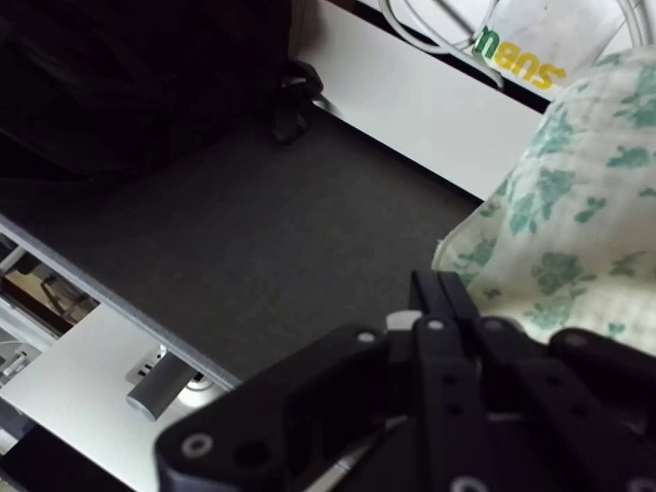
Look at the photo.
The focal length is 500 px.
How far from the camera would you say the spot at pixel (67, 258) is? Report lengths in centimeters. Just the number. 56.9
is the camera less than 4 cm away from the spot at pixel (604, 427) No
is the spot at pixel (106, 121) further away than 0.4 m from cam Yes
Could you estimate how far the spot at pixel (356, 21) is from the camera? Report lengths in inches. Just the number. 24.9
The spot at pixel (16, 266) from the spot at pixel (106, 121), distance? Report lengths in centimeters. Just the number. 389.7
